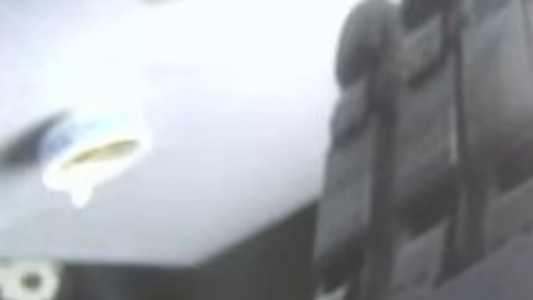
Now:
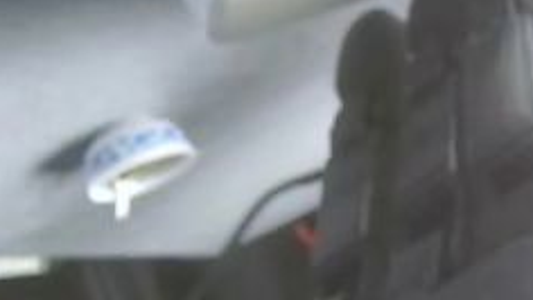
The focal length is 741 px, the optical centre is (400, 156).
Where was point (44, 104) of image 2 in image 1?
out of view
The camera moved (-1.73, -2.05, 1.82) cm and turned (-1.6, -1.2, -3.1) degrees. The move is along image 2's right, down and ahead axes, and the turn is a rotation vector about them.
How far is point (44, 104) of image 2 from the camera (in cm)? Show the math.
Match in image 1: out of view, so can't triangulate
Depth by eye: about 23.2 cm
